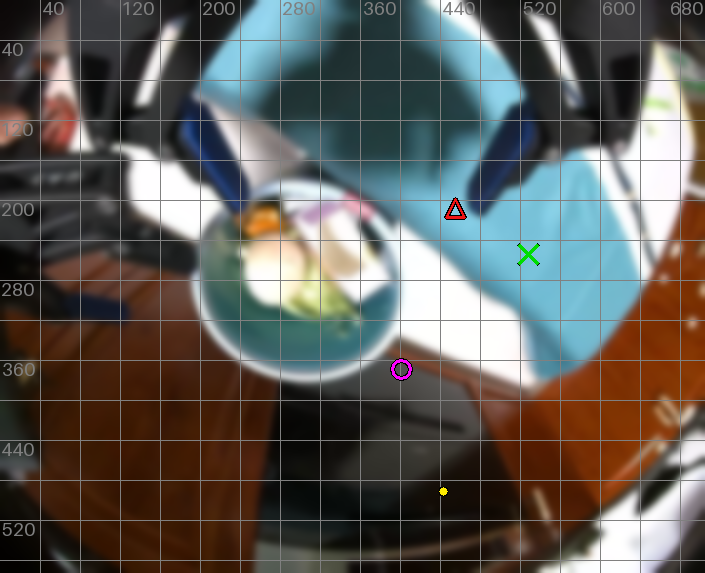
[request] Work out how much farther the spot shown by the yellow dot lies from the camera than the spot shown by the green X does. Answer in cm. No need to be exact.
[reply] 17
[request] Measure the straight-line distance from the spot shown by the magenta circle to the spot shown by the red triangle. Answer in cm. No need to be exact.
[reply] 58
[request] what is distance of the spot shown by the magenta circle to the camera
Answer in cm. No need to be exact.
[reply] 69
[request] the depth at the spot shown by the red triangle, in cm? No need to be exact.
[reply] 19
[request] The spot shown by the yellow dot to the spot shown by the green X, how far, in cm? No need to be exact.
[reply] 44
